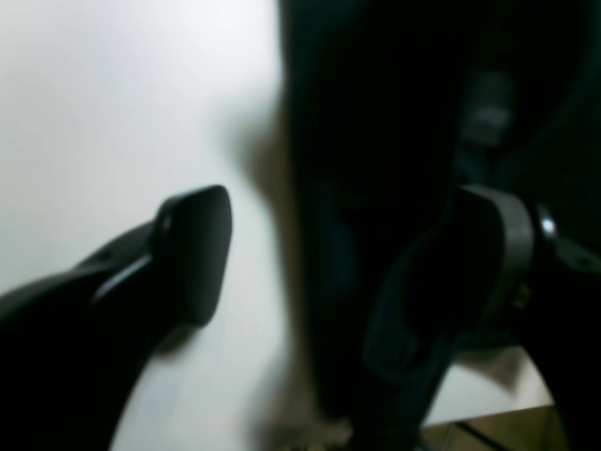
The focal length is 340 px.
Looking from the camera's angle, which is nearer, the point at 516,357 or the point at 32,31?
the point at 32,31

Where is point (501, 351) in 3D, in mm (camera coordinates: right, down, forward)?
(109, 69, 173)

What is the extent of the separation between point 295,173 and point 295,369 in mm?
69

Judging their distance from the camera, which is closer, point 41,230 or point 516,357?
point 41,230

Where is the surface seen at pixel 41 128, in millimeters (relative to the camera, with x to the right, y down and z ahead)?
(-65, -25, 95)

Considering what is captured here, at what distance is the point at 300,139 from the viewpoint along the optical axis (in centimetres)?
11.7

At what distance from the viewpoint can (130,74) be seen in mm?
102

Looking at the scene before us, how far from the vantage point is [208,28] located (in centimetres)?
10.9

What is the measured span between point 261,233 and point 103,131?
0.174 feet

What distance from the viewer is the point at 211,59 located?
0.360 ft

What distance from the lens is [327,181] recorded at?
0.366ft

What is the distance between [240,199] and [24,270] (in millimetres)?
58

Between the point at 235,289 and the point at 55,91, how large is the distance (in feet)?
0.238

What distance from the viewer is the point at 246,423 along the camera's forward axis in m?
0.120

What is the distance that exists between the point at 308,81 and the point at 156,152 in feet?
0.178

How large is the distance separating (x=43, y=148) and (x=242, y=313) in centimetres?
7.1

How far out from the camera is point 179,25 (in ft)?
0.347

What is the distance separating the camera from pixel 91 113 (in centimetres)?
9.9

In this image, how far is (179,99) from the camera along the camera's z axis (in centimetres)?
10.7

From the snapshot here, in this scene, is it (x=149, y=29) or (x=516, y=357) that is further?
(x=516, y=357)

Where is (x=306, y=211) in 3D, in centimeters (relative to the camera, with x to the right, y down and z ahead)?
(0.2, -0.5, 11.3)
